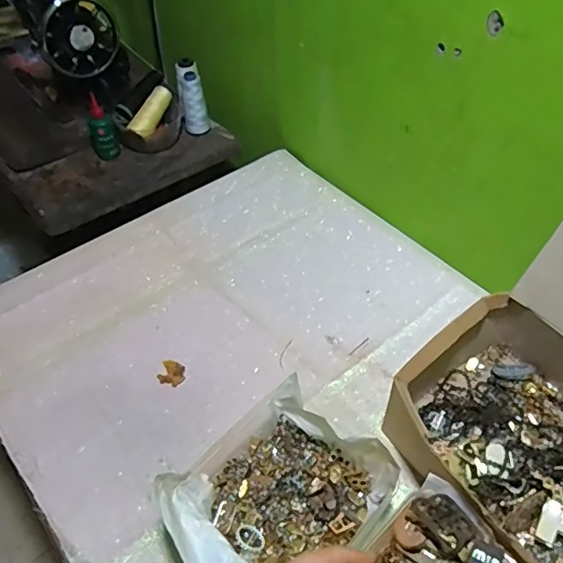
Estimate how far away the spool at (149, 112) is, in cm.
97.6
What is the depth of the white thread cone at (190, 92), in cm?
101.9
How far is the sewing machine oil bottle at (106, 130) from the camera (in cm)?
95.1
